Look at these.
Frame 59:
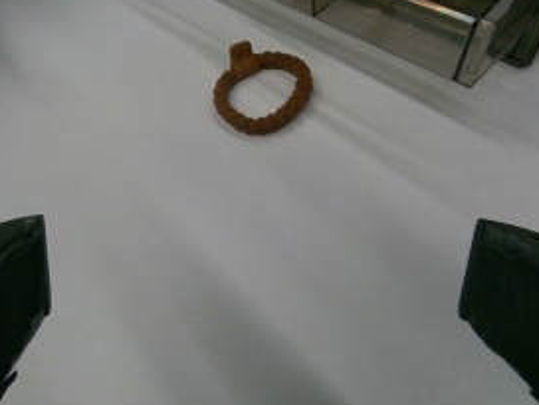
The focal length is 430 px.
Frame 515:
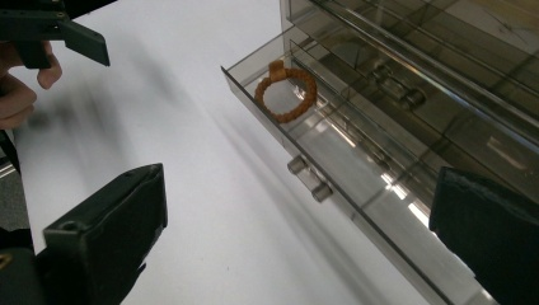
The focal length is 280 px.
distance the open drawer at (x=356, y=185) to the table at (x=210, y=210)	12.2 cm
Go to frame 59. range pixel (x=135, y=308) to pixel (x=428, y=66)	15.5 cm
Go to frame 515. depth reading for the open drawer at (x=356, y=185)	22.4 cm
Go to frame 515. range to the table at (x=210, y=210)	23.0 cm
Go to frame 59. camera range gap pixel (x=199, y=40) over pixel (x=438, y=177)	6.2 cm
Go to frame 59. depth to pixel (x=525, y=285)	8.1 cm
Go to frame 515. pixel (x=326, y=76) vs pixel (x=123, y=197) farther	pixel (x=326, y=76)
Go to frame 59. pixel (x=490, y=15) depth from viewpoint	16.1 cm
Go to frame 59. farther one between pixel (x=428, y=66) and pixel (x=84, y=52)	pixel (x=84, y=52)
